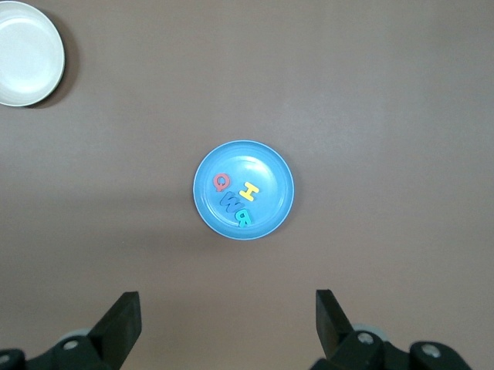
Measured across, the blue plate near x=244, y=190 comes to eight inches.
